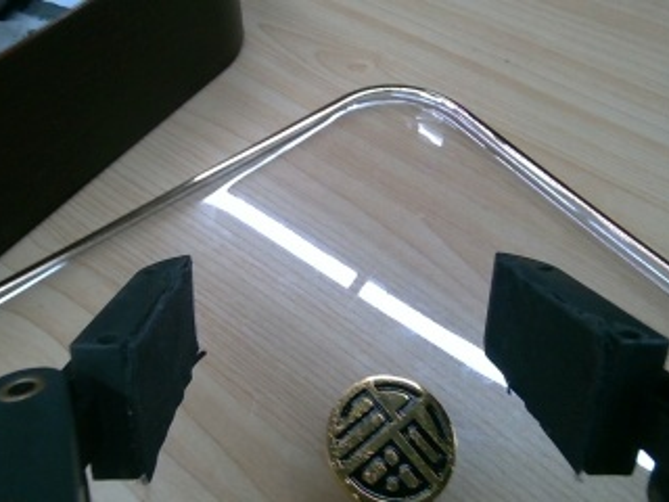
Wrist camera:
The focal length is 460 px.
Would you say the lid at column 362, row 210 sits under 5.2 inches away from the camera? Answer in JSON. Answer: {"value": false}
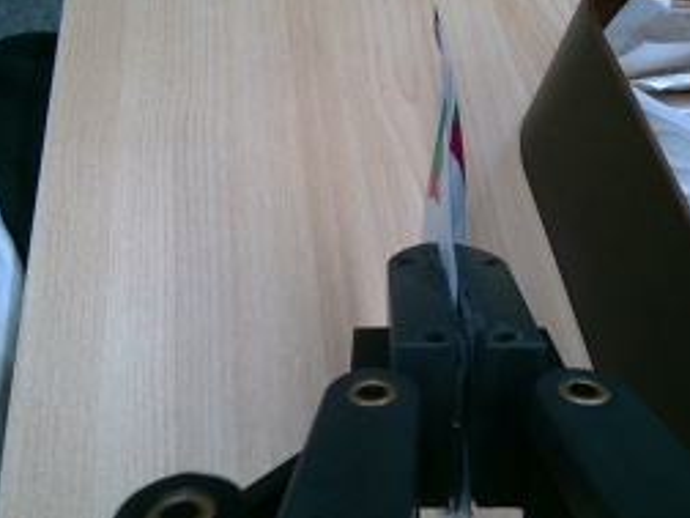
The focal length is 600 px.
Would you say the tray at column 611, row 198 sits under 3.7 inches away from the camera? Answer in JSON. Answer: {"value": false}
